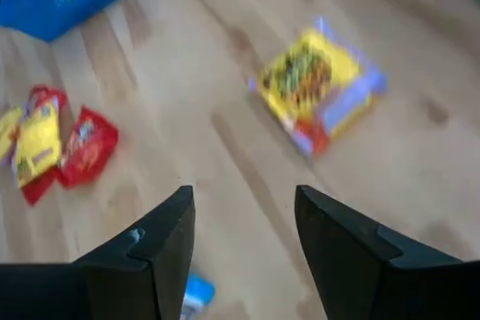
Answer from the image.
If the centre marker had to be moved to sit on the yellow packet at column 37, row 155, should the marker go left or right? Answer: left
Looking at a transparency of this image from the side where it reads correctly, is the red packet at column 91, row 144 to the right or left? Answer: left
